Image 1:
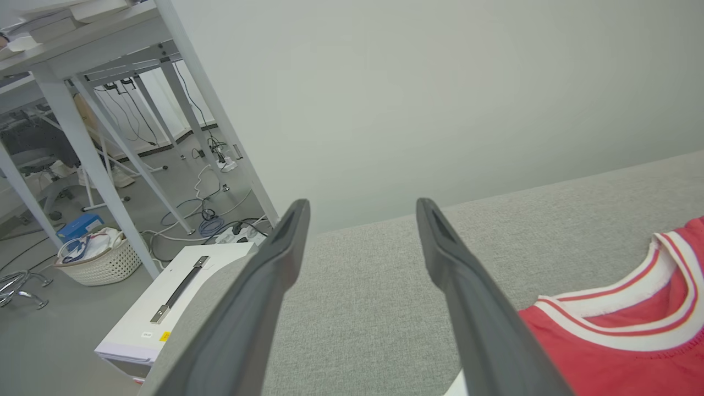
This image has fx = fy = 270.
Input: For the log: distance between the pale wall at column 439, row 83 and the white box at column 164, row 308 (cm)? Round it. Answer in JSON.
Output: {"answer_cm": 78}
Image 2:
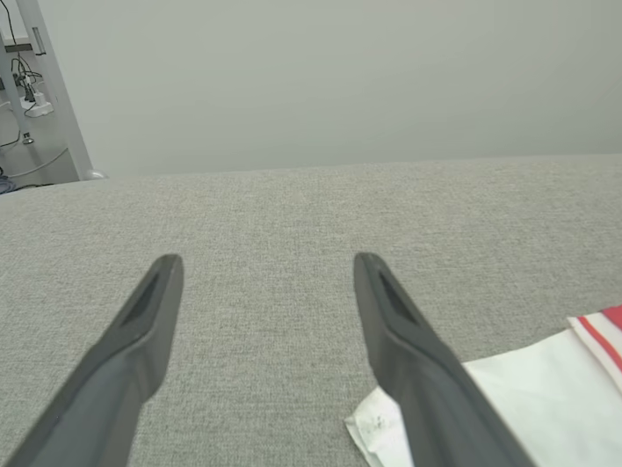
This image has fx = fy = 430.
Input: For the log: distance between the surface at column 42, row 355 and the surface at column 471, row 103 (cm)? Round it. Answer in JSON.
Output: {"answer_cm": 58}
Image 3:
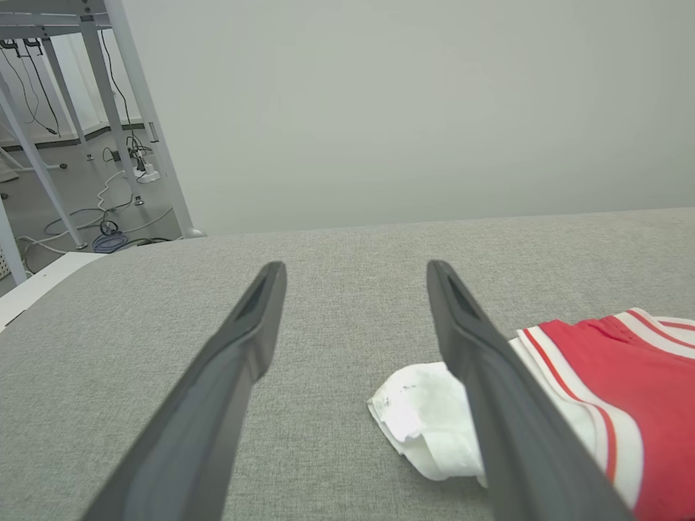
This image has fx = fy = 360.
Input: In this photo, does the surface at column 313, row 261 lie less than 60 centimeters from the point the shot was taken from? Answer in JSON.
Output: {"answer": true}
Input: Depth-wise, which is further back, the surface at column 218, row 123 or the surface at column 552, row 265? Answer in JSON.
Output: {"answer": "surface at column 218, row 123"}
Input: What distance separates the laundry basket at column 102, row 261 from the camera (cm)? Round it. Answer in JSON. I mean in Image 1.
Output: {"answer_cm": 99}
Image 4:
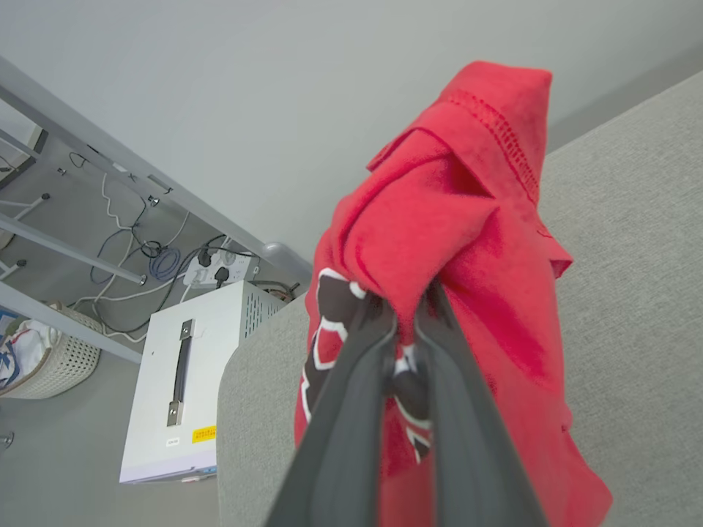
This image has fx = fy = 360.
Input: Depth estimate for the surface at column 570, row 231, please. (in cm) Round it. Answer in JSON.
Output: {"answer_cm": 29}
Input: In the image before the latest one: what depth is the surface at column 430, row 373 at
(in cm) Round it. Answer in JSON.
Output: {"answer_cm": 21}
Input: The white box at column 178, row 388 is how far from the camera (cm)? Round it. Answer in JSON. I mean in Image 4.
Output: {"answer_cm": 70}
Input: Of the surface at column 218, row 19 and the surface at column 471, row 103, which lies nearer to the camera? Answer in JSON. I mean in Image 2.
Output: {"answer": "surface at column 218, row 19"}
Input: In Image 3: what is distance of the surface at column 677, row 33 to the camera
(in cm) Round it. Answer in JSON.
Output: {"answer_cm": 50}
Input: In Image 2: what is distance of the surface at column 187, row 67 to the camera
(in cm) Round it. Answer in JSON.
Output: {"answer_cm": 55}
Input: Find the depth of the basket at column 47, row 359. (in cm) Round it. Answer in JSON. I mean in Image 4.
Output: {"answer_cm": 104}
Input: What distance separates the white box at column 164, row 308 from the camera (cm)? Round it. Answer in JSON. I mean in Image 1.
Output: {"answer_cm": 62}
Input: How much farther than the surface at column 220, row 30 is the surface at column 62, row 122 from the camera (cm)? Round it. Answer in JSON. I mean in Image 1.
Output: {"answer_cm": 23}
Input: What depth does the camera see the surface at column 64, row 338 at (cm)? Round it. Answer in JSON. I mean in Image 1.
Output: {"answer_cm": 87}
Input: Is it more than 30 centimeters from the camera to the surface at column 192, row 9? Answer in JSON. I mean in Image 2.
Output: {"answer": true}
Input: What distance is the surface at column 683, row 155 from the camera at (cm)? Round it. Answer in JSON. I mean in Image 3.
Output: {"answer_cm": 61}
